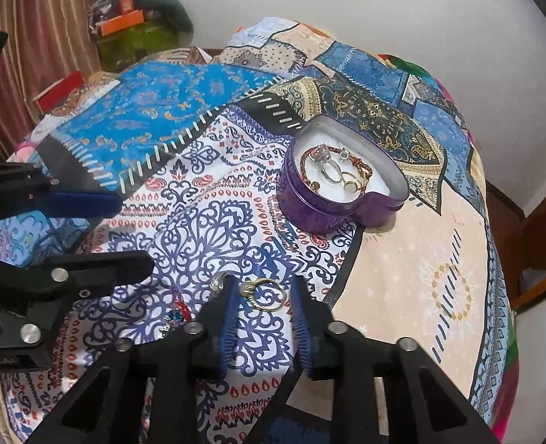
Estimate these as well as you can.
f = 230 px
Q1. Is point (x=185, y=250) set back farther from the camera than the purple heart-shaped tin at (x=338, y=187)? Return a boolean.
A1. False

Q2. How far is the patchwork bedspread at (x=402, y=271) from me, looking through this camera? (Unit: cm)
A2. 16cm

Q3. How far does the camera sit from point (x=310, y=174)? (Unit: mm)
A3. 154mm

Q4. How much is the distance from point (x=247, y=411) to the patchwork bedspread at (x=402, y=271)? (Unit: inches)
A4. 6in

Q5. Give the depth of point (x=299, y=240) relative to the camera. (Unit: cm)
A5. 15cm

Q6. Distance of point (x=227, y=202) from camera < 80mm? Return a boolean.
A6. False

